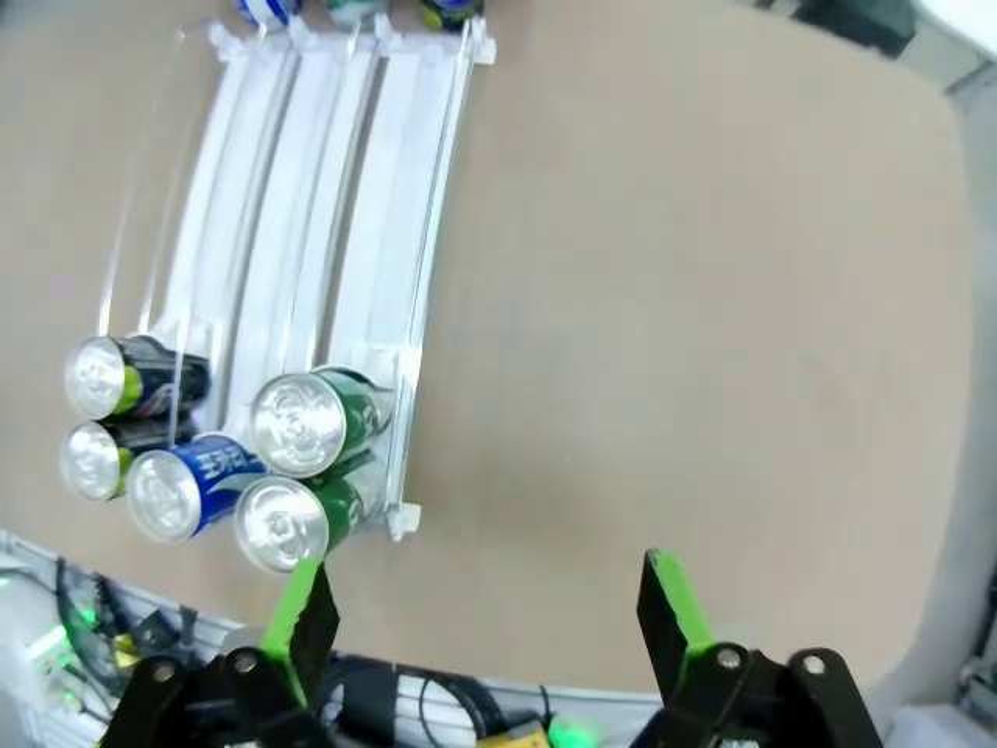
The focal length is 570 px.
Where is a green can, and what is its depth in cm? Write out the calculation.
Pixel: (313, 419)
Edges: (313, 371), (331, 466)
Apparent size = √((331 − 313)² + (466 − 371)²) = 97 px
True size ≈ 4.6 cm
Distance = focal length × true size ÷ apparent size = 570 × 4.6 ÷ 97 = 27.0 cm
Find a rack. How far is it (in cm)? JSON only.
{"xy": [254, 289], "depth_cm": 39.7}
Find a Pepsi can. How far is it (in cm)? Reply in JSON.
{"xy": [184, 486], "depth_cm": 26.5}
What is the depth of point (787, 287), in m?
0.395
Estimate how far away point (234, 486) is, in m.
0.306
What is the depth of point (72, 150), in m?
0.406
